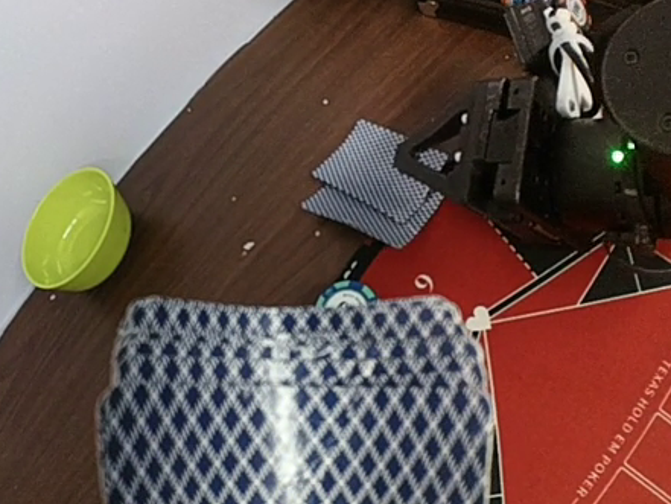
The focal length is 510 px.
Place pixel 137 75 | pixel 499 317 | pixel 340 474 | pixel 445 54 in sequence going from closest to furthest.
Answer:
pixel 340 474 → pixel 499 317 → pixel 445 54 → pixel 137 75

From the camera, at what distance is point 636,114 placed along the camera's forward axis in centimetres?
13.3

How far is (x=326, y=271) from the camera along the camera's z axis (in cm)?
35.2

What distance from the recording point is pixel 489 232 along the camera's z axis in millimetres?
324

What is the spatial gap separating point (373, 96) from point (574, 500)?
32.3 cm

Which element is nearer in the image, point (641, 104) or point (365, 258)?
point (641, 104)

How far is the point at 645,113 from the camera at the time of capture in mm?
131

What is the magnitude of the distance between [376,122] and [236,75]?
16.3cm

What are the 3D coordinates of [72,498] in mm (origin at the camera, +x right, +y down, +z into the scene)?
(-210, 197, 340)

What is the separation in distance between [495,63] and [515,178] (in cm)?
21.2

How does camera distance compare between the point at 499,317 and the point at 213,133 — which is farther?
the point at 213,133

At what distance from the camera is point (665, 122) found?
0.126 metres

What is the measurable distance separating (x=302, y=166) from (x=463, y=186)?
0.605ft

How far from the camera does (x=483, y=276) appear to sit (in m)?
0.313

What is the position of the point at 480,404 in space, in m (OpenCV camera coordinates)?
(0.019, 0.019, 0.062)

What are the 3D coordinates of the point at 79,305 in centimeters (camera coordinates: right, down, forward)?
(-22.7, 4.6, 41.6)

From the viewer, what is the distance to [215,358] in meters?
0.062

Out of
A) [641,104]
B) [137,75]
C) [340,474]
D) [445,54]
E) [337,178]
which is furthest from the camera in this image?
[137,75]

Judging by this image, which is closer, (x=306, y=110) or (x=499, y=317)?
(x=499, y=317)

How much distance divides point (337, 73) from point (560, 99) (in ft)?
0.776

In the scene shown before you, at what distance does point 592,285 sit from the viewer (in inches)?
11.34

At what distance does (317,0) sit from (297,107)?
5.69 inches

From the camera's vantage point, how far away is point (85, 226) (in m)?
0.434
